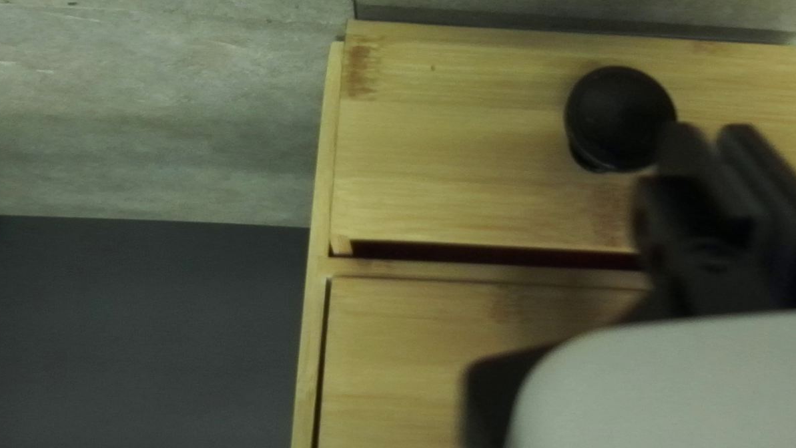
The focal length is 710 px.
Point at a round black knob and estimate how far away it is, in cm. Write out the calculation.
Location: (620, 117)
Endpoints: (564, 119), (676, 119)
Span in the image = 676 - 564 = 112 px
Real span ≈ 3.1 cm
Distance from the camera = focal length · real span / span in the image = 710 · 3.1 / 112 = 19.7 cm
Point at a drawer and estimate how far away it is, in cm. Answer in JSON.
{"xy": [454, 147], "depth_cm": 21.9}
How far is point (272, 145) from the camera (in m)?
0.364
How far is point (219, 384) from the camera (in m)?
0.518
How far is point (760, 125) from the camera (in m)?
0.221
